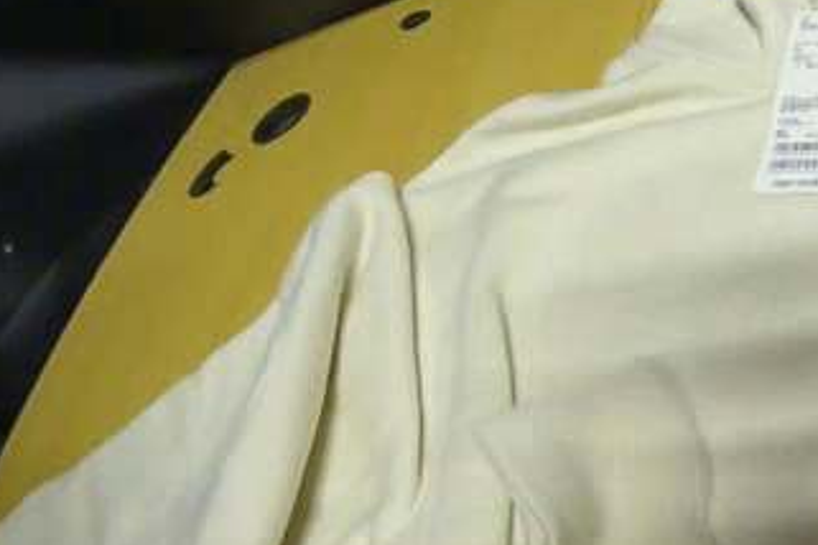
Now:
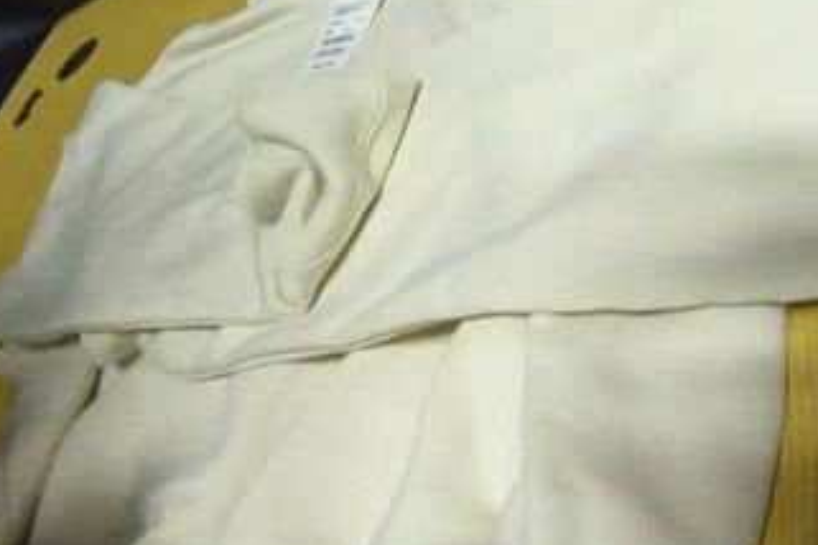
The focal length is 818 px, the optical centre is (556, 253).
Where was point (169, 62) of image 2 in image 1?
[484, 141]
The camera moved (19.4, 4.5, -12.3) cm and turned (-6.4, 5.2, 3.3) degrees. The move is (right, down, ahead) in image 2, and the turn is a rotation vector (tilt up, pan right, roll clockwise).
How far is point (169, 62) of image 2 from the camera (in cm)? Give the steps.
Same point in image 1: (484, 141)
Lens distortion: too large to triangulate
Depth ≈ 51.3 cm
